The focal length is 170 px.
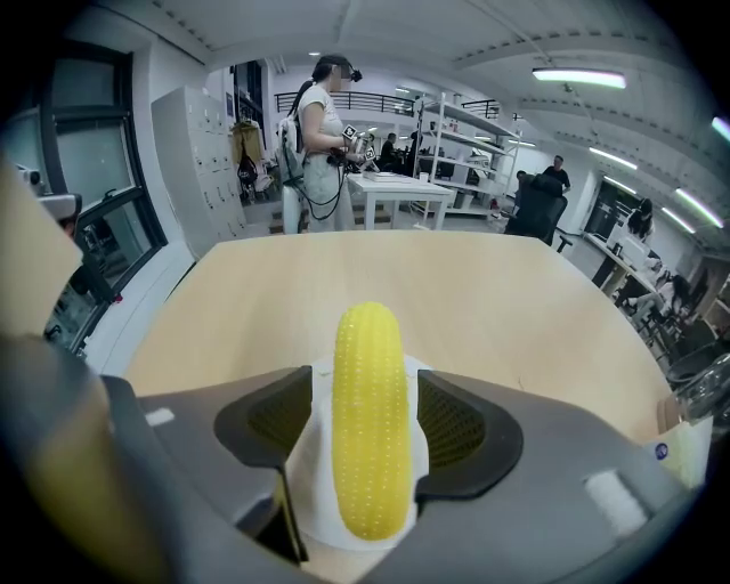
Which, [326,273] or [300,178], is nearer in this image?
[326,273]

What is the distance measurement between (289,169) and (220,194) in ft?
4.362

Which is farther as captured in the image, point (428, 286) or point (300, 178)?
point (300, 178)

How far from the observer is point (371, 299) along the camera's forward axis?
0.218 m

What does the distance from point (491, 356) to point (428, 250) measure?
223mm

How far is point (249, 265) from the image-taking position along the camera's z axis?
0.271 meters

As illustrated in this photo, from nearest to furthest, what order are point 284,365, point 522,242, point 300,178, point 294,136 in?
point 284,365 → point 522,242 → point 294,136 → point 300,178

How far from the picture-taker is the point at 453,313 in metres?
0.201

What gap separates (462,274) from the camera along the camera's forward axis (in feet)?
0.871

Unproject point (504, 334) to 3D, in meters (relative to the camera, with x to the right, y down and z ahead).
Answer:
(0.171, 0.061, 0.173)

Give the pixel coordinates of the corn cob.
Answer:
(367, 332)

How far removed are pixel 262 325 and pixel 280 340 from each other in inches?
1.32

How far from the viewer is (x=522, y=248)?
0.376 meters

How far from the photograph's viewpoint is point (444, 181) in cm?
235.9

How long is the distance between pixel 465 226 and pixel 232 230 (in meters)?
3.472

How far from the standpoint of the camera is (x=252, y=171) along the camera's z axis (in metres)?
2.211

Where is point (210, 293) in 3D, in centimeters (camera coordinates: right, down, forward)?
(-24.1, 1.4, 21.4)

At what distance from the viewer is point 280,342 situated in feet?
0.539
